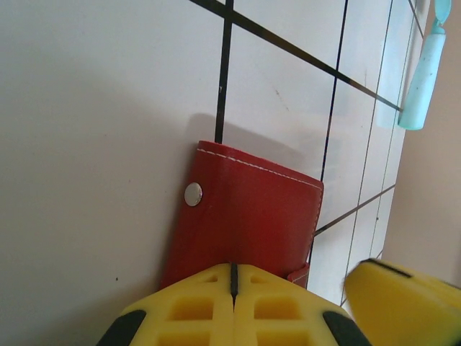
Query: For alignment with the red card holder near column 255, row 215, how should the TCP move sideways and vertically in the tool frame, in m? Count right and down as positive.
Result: (0.007, -0.017)
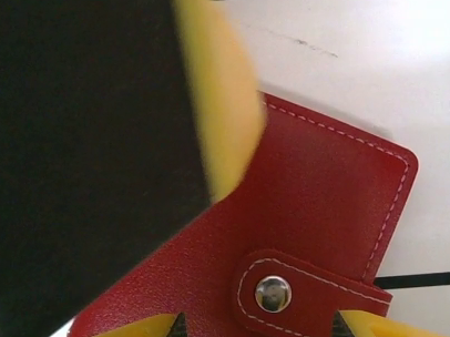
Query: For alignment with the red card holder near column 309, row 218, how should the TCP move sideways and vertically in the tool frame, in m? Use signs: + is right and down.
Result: (0.015, -0.006)
